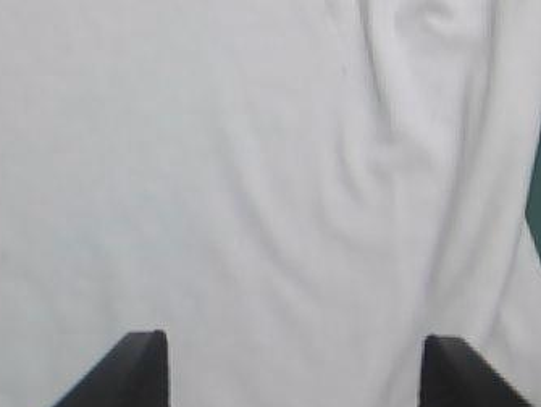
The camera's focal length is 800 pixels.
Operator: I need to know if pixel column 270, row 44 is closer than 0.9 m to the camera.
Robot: yes
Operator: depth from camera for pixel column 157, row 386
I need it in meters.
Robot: ~0.112 m
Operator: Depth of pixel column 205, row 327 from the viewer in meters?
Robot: ~0.389 m
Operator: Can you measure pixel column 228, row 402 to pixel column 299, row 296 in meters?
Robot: ~0.060 m
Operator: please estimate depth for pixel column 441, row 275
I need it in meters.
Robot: ~0.366 m
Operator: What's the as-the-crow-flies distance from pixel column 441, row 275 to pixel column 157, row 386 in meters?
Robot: ~0.271 m
